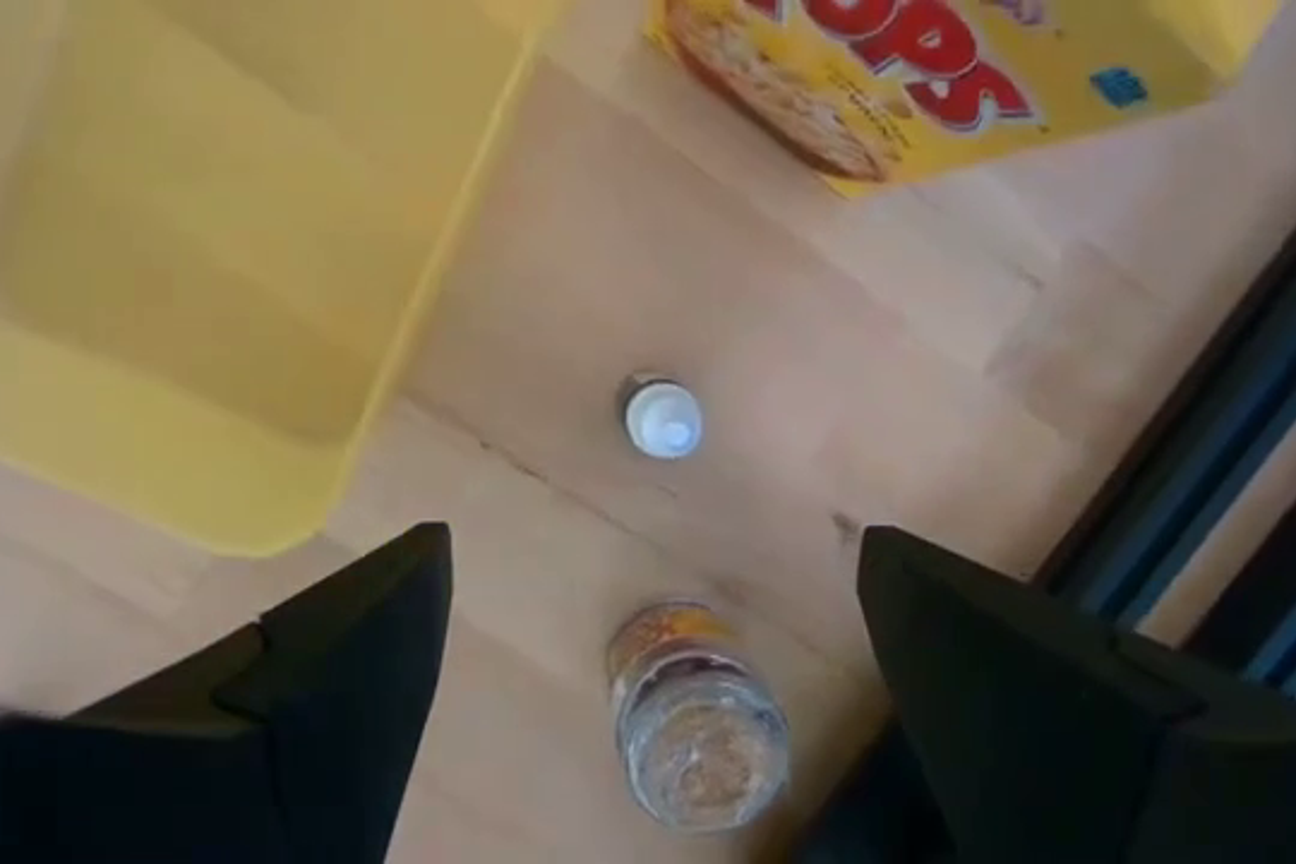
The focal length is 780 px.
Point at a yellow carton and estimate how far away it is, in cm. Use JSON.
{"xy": [956, 75], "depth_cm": 13.2}
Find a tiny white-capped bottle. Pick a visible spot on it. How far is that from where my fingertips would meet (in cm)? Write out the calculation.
Where the fingertips would meet: pixel (667, 561), depth ≈ 10.9 cm
Tiny white-capped bottle: pixel (661, 426), depth ≈ 17.7 cm
Ahead = object depth − fingertip depth = 17.7 − 10.9 = 6.8 cm
Right of the fingertips ≈ 0.5 cm
Down from the fingertips ≈ -1.9 cm
Straight-line distance = √(ahead² + right² + down²) = √(6.8² + 0.5² + (-1.9)²) = 7.1 cm
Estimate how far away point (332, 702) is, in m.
0.07
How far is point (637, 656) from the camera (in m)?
0.20
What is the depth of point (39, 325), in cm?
20.5
